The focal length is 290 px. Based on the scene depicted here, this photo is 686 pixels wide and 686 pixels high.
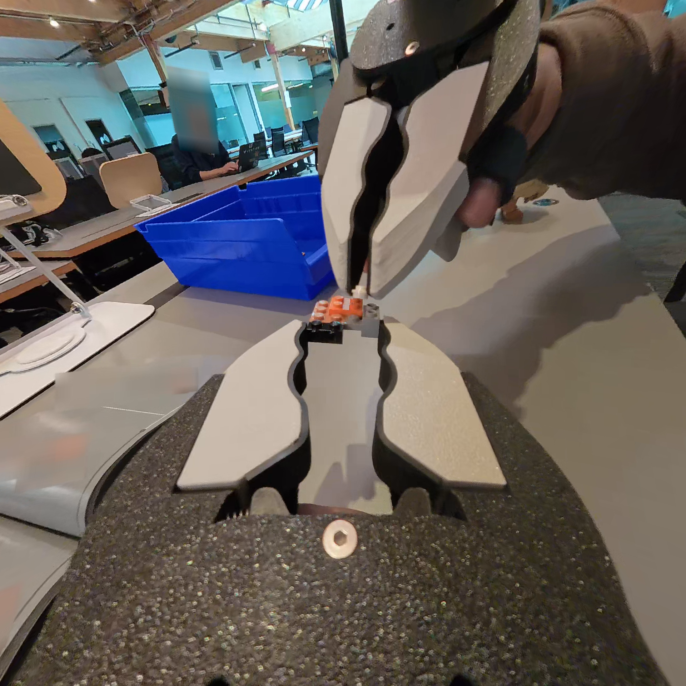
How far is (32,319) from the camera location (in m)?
1.26

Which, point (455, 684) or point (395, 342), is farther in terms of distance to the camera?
point (395, 342)

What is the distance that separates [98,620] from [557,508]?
8.0cm

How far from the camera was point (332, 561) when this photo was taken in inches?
1.86

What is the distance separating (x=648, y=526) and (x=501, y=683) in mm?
162

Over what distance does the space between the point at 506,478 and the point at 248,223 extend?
12.63 inches

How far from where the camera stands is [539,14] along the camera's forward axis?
3.95 inches

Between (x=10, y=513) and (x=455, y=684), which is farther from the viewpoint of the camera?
(x=10, y=513)

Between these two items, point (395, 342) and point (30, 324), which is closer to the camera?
point (395, 342)

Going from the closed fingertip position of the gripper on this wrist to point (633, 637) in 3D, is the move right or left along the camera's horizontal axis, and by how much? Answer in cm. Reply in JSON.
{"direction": "right", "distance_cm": 4.3}

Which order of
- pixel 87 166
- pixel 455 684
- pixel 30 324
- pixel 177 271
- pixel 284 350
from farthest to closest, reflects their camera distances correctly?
1. pixel 87 166
2. pixel 30 324
3. pixel 177 271
4. pixel 284 350
5. pixel 455 684

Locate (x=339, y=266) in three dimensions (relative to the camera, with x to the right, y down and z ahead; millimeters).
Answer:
(-1, -32, 123)

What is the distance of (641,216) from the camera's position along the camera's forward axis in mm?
1820

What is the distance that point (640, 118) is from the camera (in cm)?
18.7

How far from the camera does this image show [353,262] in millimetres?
122

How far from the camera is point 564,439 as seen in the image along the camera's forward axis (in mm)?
171

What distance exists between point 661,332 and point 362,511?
0.26 meters

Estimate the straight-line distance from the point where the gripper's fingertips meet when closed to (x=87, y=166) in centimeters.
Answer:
317.3

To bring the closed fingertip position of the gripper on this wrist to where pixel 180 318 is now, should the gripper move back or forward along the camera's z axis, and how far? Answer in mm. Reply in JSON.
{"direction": "forward", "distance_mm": 243}

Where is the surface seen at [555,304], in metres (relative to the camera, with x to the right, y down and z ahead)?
(0.196, -0.036, 0.266)

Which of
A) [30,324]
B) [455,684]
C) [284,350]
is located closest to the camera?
[455,684]

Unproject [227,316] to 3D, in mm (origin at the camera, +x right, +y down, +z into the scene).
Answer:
(-149, -35, 370)

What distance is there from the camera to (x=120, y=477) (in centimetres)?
6.4

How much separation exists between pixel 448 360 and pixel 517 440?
0.110 feet

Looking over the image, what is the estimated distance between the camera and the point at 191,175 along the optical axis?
2.58 metres

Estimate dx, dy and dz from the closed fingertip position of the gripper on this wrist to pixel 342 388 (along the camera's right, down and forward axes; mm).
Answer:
(0, 47, 92)

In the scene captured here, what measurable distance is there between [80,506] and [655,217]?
276.7 centimetres
